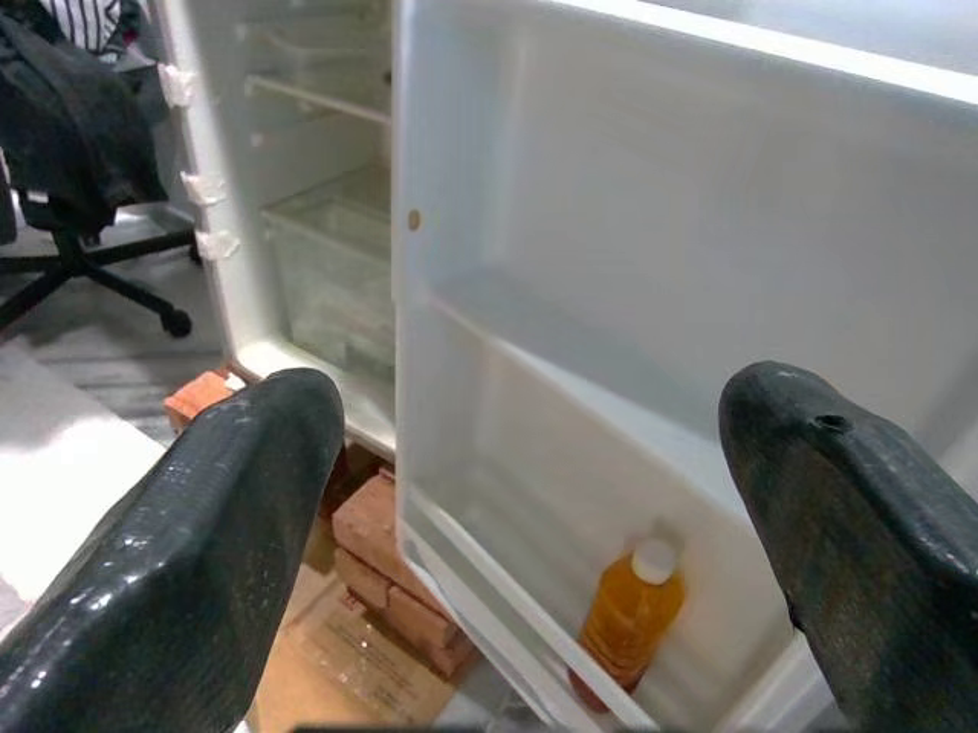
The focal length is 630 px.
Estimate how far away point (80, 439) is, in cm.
113.4
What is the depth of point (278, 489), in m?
0.076
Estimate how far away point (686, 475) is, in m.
0.344
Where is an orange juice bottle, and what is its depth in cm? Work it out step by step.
Location: (627, 617)
Endpoints: (598, 590), (666, 628)
Size in the image = √((666 - 598)² + (628 - 590)²) = 78 px
Physical size ≈ 5.8 cm
Distance from the camera = focal length · physical size / size in the image = 630 · 5.8 / 78 = 46.8 cm
